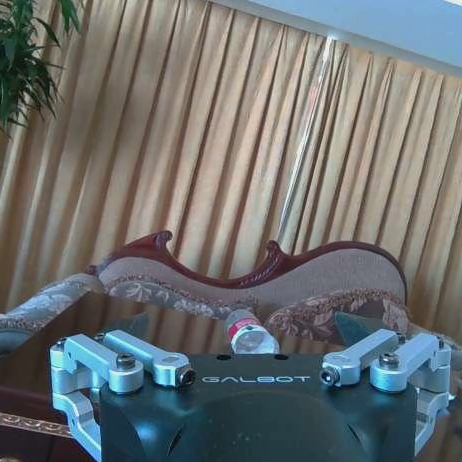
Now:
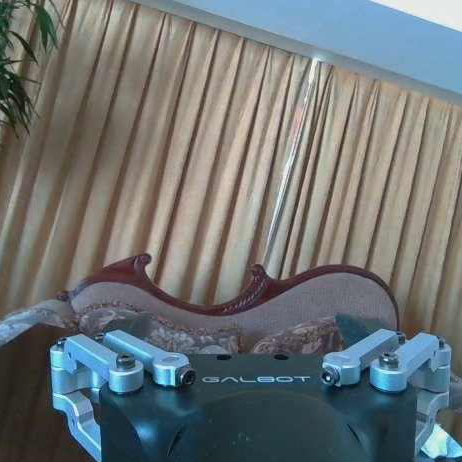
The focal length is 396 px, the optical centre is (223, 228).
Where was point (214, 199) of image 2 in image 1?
[230, 178]
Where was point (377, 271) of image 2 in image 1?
[387, 247]
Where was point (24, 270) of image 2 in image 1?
[51, 246]
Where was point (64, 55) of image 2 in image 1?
[84, 39]
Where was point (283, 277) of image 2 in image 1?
[296, 252]
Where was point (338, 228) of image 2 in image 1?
[350, 205]
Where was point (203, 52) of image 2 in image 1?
[219, 32]
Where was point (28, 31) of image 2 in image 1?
[49, 16]
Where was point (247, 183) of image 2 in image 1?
[262, 162]
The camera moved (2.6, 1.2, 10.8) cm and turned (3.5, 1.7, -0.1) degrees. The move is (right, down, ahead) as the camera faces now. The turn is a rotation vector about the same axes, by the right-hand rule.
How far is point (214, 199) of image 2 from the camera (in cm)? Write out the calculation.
In image 1: (230, 178)
Lens distortion: small
Corrected for the turn = (230, 178) rotated by (-3.5, -1.7, 0.1) degrees = (218, 202)
Shift in x = 218 − 214 = 4 px, too small to triangulate
Estimated depth ≈ 248.0 cm
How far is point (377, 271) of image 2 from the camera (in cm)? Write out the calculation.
In image 1: (387, 247)
Lens distortion: small
Corrected for the turn = (387, 247) rotated by (-3.5, -1.7, 0.1) degrees = (374, 271)
Shift in x = 374 − 377 = -3 px, too small to triangulate
Estimated depth ≈ 263.5 cm
